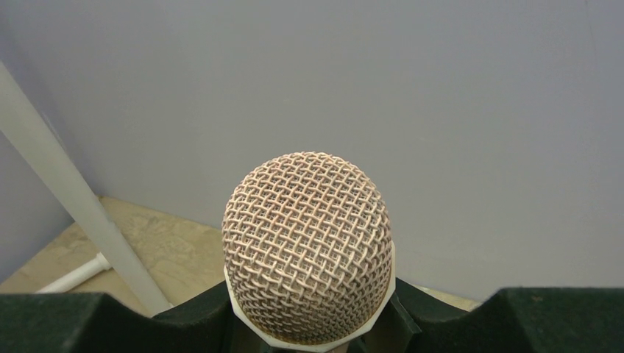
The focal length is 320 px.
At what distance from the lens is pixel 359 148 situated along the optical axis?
0.417m

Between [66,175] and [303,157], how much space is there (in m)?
0.271

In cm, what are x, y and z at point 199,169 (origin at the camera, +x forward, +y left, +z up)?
(55.0, 20.5, 1.9)

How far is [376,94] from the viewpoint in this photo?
36.4cm

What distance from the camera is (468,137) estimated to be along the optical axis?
1.174 feet

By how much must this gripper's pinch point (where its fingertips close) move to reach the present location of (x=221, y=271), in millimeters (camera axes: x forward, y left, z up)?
(422, 170, -126)

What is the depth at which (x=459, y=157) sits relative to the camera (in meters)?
0.377

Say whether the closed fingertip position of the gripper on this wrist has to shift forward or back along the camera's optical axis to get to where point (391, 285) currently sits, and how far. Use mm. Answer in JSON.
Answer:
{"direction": "back", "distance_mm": 56}

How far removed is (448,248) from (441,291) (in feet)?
0.365

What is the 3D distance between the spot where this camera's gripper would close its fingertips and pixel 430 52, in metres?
0.263

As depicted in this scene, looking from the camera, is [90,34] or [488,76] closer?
[488,76]

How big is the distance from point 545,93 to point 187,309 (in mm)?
359

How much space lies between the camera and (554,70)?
0.291 metres

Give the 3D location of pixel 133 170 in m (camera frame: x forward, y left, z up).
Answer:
(0.618, 0.358, 0.018)

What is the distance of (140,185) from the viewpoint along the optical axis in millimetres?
643

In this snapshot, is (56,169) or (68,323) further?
(56,169)

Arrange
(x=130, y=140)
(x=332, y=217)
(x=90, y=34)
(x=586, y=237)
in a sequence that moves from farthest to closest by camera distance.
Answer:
(x=130, y=140) → (x=90, y=34) → (x=586, y=237) → (x=332, y=217)

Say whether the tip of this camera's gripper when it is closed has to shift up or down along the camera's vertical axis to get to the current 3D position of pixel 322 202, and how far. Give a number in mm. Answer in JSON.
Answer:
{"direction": "up", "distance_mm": 30}

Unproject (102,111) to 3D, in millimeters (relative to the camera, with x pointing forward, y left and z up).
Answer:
(538, 366, 117)

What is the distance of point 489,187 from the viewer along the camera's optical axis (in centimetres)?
38.7

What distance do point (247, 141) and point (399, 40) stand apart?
0.839ft

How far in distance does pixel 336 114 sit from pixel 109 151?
47.0 centimetres

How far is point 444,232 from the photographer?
18.02 inches

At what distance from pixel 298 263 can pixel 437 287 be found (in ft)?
1.751

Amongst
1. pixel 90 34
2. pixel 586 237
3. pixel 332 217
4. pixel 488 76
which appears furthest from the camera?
pixel 90 34

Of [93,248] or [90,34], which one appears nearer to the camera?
[90,34]

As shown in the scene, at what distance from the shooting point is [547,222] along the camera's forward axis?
39.2 cm
